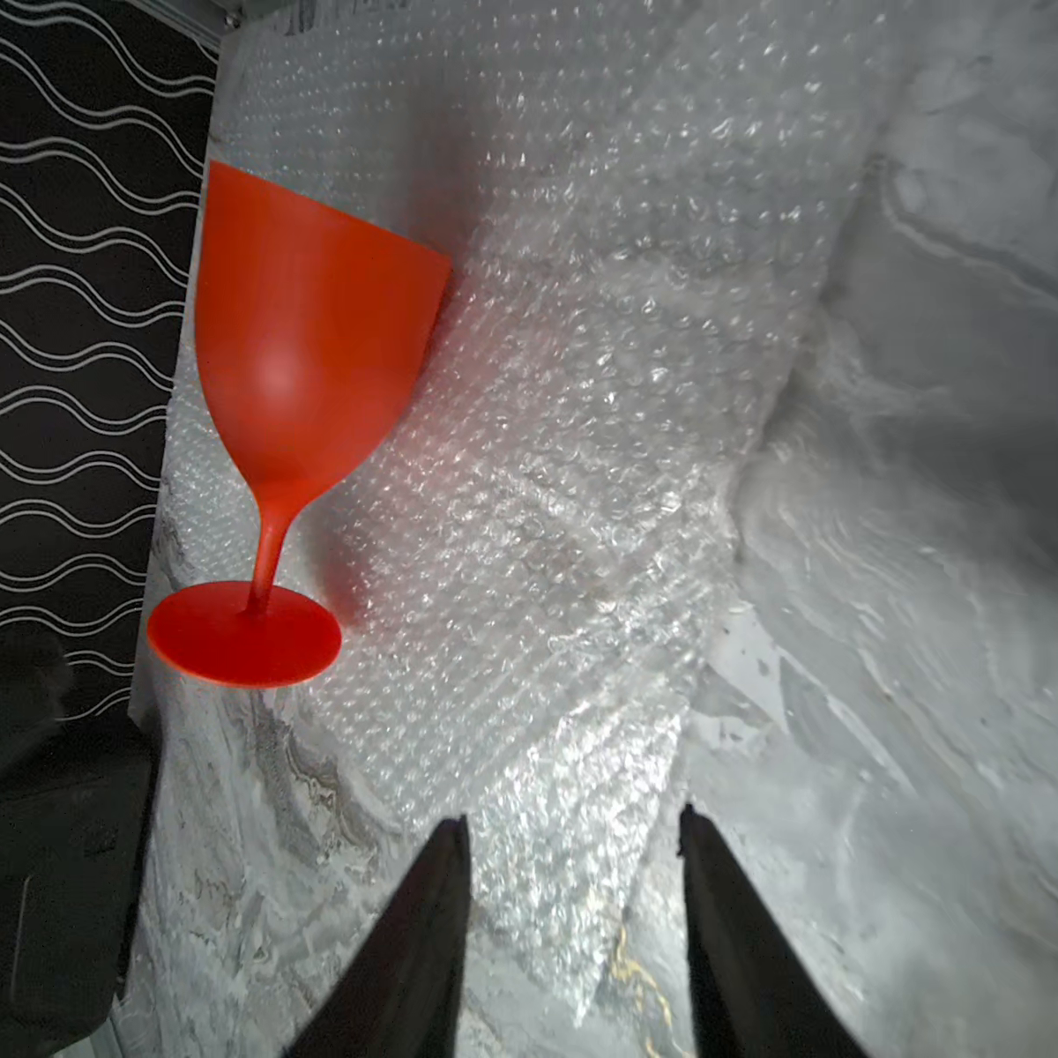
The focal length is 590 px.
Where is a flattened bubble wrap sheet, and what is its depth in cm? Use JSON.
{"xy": [582, 458], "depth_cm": 19.5}
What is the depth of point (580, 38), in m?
0.203
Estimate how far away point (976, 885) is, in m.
0.127
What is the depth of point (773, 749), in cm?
15.4
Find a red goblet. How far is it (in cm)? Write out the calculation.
Position in the image: (307, 347)
Edges: (269, 688), (331, 208)
Apparent span = √((331 − 269)² + (688 − 208)²) = 484 px
Real span ≈ 16.0 cm
Depth = focal length × real span / apparent span = 590 × 16.0 / 484 = 19.5 cm
